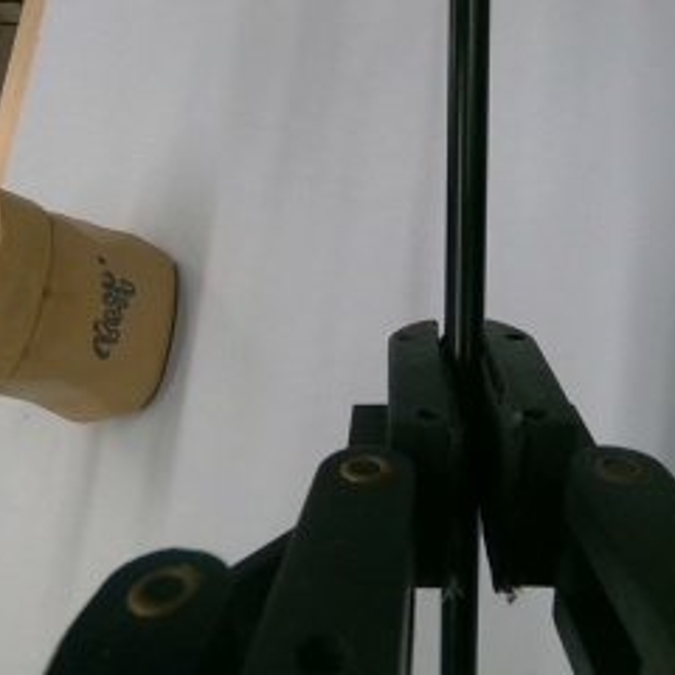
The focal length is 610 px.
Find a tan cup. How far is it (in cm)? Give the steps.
Location: (68, 282)
Edge pixels: (14, 398), (74, 219)
Span in pixels = √((74 - 14)² + (398 - 219)²) = 189 px
Physical span ≈ 7.2 cm
Distance = focal length · physical span / span in pixels = 610 · 7.2 / 189 = 23.2 cm
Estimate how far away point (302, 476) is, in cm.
21.3
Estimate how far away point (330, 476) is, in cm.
7.0
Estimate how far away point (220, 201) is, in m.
0.268
